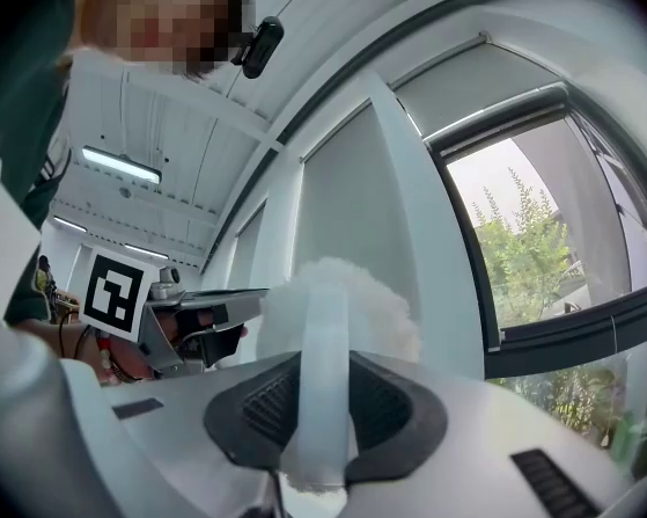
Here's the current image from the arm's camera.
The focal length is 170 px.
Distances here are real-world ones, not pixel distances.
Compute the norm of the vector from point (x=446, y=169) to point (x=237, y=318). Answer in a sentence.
The real-world distance between point (x=446, y=169) and point (x=237, y=318) is approximately 818 mm.
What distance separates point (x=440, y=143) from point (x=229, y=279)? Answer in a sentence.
The vector from point (x=440, y=143) to point (x=229, y=279) has a length of 2571 mm.
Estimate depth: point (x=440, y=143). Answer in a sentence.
The camera is separated from point (x=440, y=143) by 569 mm.
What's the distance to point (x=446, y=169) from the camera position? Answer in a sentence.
Measured from the camera, point (x=446, y=169) is 572 mm away.
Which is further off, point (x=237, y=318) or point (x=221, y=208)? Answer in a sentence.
Depth comparison of point (x=237, y=318) and point (x=221, y=208): the farther is point (x=221, y=208).
